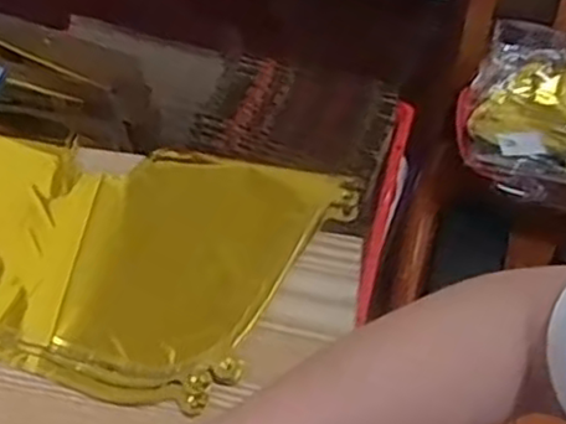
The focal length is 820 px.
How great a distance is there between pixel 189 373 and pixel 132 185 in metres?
0.13

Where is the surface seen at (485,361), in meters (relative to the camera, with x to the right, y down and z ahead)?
(0.094, 0.070, 0.402)

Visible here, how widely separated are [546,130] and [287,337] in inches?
23.28

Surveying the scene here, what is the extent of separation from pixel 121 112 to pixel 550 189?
18.58 inches

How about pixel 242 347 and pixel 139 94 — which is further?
pixel 139 94

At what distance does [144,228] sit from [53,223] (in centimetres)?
6.0

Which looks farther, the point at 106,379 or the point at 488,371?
the point at 106,379

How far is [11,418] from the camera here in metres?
0.43

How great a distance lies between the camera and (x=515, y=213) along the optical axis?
3.087 ft

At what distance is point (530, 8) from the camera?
7.397 ft

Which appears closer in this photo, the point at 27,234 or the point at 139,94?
the point at 27,234

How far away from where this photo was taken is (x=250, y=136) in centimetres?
88.8

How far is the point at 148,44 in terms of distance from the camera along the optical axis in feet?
3.23

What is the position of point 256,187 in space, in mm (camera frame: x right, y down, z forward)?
(-18, -16, 539)

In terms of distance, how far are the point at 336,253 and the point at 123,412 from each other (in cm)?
16.1

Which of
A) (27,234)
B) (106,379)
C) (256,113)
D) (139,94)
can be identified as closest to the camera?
(106,379)

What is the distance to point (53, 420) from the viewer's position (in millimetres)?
431

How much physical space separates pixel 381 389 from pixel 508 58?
0.74m

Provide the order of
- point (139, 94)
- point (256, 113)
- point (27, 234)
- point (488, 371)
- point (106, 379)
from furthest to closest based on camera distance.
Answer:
point (256, 113) > point (139, 94) > point (27, 234) > point (106, 379) > point (488, 371)

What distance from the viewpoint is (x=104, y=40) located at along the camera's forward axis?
0.99 meters

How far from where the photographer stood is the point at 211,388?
1.474ft

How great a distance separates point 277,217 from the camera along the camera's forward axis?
0.53 m

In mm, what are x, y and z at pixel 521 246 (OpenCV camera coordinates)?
(268, 37, 969)
